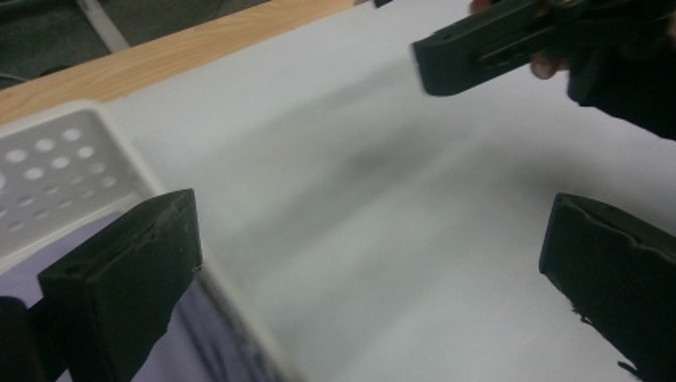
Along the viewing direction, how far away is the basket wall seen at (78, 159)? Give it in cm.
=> 22.5 centimeters
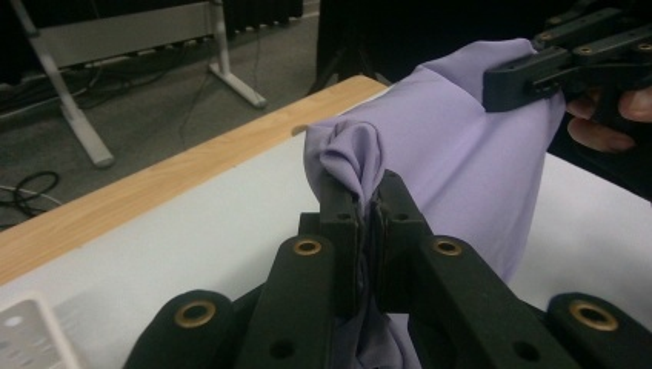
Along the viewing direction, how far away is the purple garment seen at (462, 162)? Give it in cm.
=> 15.5 centimeters
